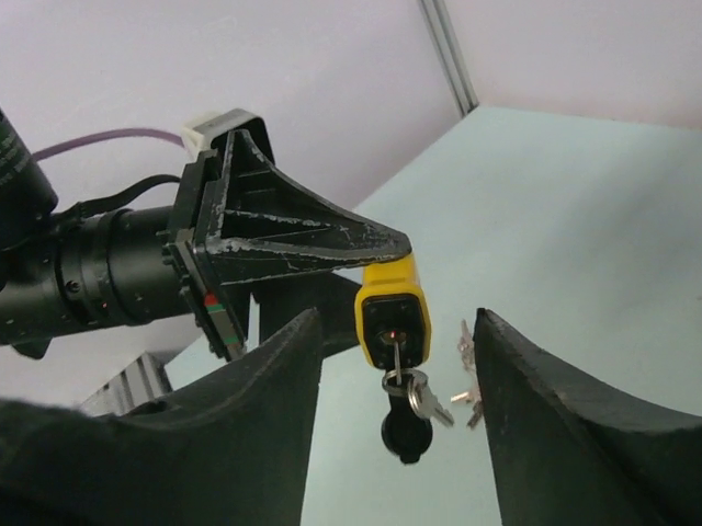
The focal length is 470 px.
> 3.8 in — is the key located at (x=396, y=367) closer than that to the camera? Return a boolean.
false
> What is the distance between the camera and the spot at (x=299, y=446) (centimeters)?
Somewhere near 11.6 cm.
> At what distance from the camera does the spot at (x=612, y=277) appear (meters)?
Close to 0.456 m.
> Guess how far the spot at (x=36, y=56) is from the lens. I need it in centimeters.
Its depth is about 59.2 cm.
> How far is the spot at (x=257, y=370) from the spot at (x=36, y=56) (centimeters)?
Best guess: 66.1 cm.
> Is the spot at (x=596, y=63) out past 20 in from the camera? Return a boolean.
true
